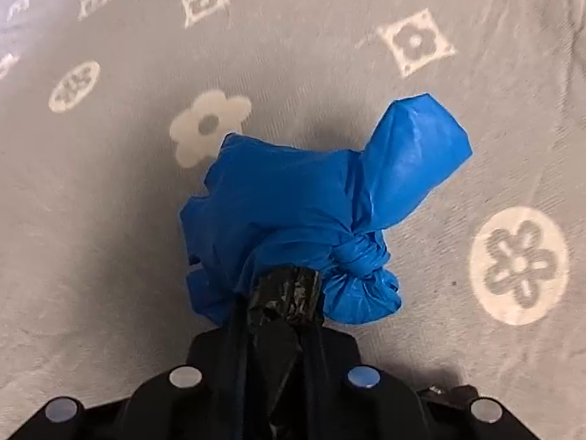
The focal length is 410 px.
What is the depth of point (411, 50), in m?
0.179
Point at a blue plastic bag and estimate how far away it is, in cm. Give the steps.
Position in the image: (272, 207)
Edges: (315, 152), (351, 323)
Size in the image = sqrt((351 - 315)^2 + (323 - 152)^2) = 175 px
Actual size: about 5.1 cm
Distance = focal length * actual size / size in the image = 410 * 5.1 / 175 = 11.9 cm
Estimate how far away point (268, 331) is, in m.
0.093
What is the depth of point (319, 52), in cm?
19.4
